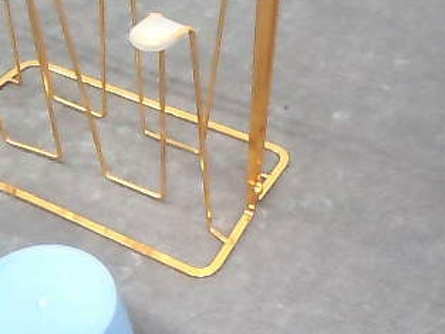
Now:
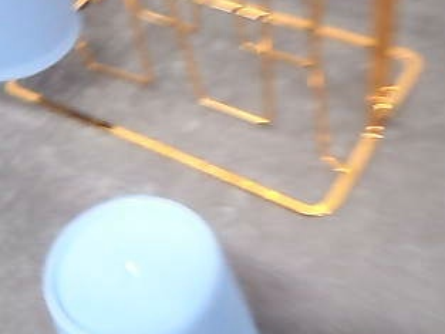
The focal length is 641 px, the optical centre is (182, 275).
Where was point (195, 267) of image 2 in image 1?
[95, 303]
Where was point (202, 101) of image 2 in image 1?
[106, 176]
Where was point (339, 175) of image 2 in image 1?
[220, 244]
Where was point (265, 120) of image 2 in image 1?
[160, 195]
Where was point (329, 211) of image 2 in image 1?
[211, 273]
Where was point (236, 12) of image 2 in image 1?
[138, 104]
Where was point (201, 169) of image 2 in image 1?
[102, 234]
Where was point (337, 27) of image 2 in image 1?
[223, 123]
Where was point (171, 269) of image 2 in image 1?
[75, 304]
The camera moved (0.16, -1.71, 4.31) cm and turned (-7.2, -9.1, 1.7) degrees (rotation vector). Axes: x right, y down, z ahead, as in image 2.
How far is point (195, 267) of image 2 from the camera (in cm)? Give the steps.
Same point in image 1: (95, 303)
Lens distortion: small
Without the rotation = (95, 303) rotated by (7.2, 9.1, -1.7) degrees = (197, 223)
Parallax in y = 223 − 267 = -44 px
Pixels from centre = 223 − 275 = -52 px
Depth = (focal length × move down − pixels from centre × move ahead) ÷ parallax = (641 × (-1.71) − (-52) × 4.31) ÷ (-44) = (-1096.11 − (-224.12)) ÷ (-44) = -871.99 ÷ (-44) = 19.8 cm
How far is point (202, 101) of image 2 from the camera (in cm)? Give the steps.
Same point in image 1: (106, 176)
Lens distortion: small
Without the rotation = (106, 176) rotated by (7.2, 9.1, -1.7) degrees = (203, 93)
Parallax in y = 93 − 101 = -8 px, too small to triangulate
Depth ≈ 38.0 cm
